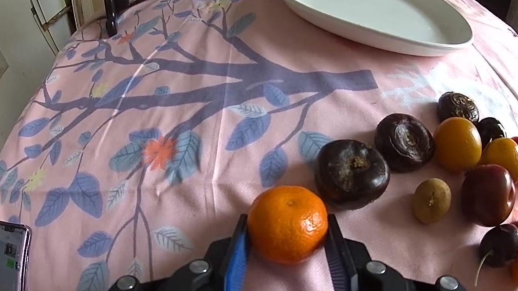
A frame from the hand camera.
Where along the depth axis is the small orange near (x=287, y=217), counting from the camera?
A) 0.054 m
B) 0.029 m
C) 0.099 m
C)

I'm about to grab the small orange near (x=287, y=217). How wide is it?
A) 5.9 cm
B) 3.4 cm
B)

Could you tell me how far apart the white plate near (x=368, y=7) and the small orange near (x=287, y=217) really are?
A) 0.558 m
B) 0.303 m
B)

